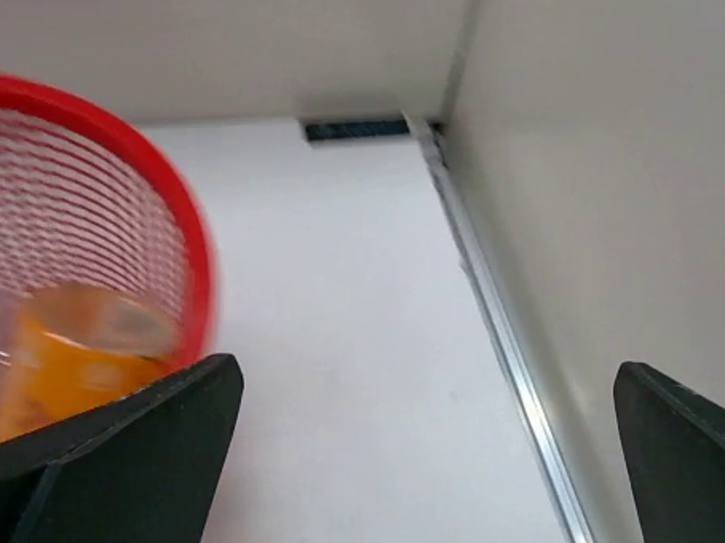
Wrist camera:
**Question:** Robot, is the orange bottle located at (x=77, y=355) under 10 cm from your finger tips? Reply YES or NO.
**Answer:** NO

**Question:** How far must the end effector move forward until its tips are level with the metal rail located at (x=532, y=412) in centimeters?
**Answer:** roughly 18.7 cm

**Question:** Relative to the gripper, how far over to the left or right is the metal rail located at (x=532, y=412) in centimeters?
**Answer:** 7.3 cm to the right

